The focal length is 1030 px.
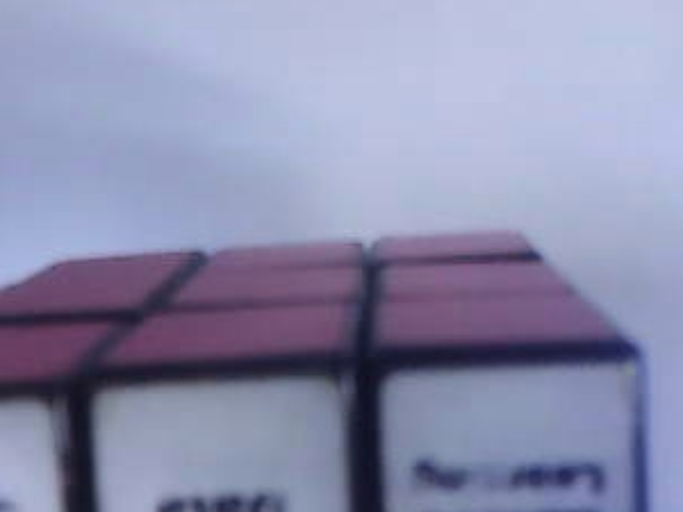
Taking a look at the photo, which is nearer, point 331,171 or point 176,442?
point 176,442

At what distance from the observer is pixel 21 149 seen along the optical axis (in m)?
0.184

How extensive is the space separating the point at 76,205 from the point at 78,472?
115mm

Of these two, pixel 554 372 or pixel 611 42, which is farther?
pixel 611 42

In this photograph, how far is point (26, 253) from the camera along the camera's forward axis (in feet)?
0.604

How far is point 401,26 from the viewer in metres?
0.183

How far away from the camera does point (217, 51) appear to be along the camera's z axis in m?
0.184

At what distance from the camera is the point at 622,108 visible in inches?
7.21

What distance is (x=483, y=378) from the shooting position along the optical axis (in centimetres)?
7.2

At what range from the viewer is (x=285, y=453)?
74mm

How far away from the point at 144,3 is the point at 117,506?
0.127 meters

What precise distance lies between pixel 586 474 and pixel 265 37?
12.7cm

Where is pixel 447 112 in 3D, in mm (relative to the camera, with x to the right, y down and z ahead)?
(19, -26, 183)

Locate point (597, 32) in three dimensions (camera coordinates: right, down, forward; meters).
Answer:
(0.046, -0.040, 0.183)

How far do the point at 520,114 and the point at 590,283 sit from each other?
33mm

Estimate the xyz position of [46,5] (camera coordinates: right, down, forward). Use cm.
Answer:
(-5.3, -4.5, 18.4)

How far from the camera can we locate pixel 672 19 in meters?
0.183

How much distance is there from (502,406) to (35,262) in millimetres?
129

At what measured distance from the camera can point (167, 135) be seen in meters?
0.184

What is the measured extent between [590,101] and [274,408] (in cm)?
12.6
